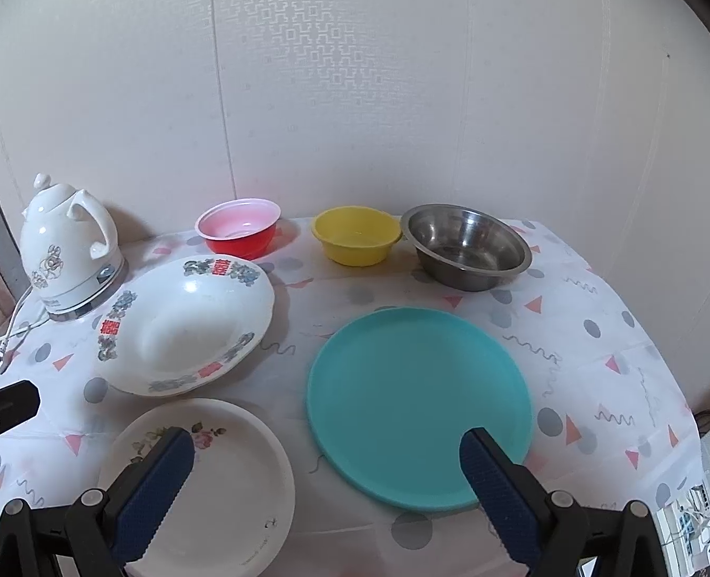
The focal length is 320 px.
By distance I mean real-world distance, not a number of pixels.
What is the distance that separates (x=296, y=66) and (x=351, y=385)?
0.421 m

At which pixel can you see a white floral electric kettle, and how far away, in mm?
(68, 248), 279 mm

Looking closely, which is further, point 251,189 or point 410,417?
point 251,189

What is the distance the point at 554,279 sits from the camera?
0.413 meters

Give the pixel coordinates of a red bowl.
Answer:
[241,232]

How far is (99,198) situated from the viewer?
0.387 meters

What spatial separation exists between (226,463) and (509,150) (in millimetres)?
652

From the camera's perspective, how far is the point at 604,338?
333 mm

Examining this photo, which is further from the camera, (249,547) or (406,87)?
(406,87)

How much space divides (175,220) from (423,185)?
0.422 metres

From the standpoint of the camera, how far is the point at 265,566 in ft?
0.433

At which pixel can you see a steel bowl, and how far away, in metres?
(465,253), 0.449 metres

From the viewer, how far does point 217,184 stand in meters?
0.452

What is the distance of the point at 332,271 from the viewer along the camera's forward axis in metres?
0.397

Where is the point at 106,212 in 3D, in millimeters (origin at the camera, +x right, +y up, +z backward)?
(-284, 102, -289)

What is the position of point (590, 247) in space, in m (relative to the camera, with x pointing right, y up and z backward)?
(0.686, 0.145, -0.753)

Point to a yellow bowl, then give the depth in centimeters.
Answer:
(357, 235), 45.6 centimeters

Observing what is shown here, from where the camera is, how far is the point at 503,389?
0.263m

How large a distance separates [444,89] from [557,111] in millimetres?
269

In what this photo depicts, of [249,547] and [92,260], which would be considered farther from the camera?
[92,260]

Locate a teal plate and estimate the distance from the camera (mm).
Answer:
(417, 403), 251 mm

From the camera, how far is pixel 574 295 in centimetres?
38.7
